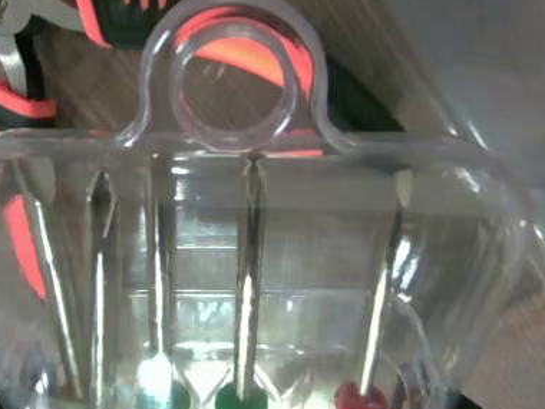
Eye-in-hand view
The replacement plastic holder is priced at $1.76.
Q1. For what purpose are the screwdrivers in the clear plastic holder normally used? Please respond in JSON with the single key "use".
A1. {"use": "tightening and loosening screws"}

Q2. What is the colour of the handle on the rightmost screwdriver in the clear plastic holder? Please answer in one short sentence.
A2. The handle is red.

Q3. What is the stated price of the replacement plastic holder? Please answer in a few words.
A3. $1.76

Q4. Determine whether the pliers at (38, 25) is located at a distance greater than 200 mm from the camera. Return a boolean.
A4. false

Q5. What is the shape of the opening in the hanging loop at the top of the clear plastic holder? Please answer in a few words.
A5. Round, like a circle

